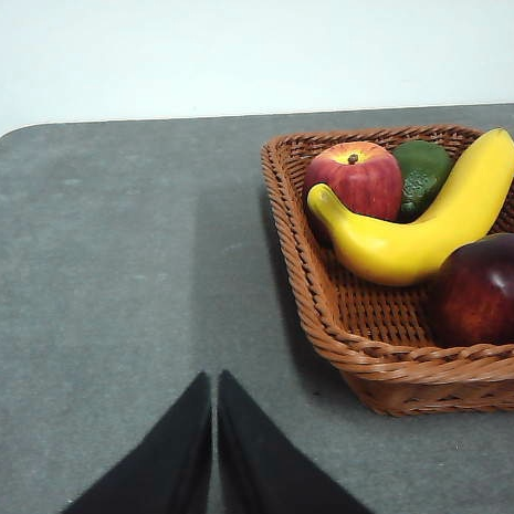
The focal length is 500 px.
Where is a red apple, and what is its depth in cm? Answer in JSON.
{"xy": [359, 170], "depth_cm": 33.5}
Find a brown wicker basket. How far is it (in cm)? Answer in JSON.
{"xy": [365, 326], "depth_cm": 30.0}
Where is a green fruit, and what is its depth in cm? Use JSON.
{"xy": [423, 160], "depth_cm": 38.0}
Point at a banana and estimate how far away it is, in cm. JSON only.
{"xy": [387, 253], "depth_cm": 29.6}
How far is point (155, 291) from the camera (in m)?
0.353
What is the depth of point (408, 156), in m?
0.384
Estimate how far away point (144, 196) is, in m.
0.487
